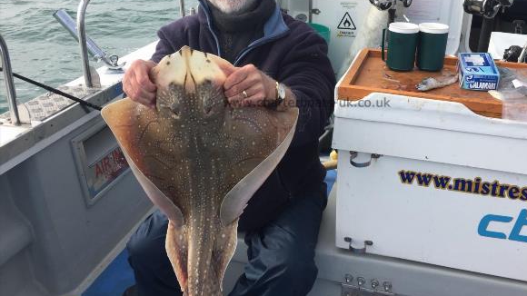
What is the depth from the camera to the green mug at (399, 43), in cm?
191.7
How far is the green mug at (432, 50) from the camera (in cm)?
191.5
